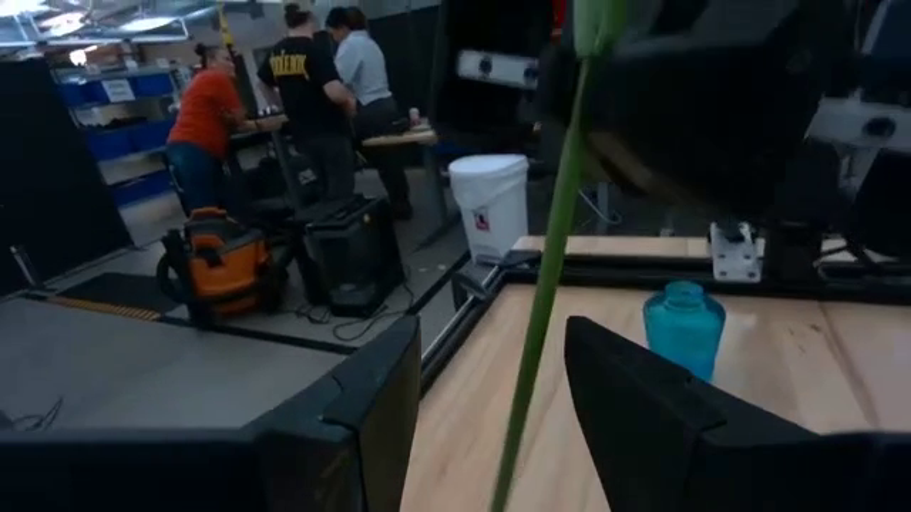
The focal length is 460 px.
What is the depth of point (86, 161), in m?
3.736
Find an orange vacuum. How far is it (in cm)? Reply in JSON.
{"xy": [221, 263], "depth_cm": 244.4}
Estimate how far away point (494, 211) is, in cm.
249.3
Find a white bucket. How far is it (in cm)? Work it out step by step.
Pixel: (487, 206)
Edge pixels: (459, 208), (527, 208)
Span in pixels = 527 - 459 = 68 px
True span ≈ 37.9 cm
Distance from the camera = focal length * true span / span in pixels = 460 * 37.9 / 68 = 256.4 cm
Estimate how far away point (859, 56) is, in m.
0.116
